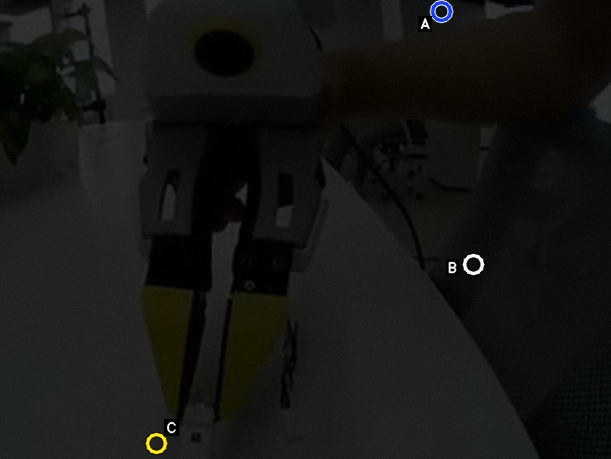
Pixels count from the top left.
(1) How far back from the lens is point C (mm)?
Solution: 155
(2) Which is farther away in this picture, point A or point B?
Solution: point A
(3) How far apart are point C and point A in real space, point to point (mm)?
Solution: 5393
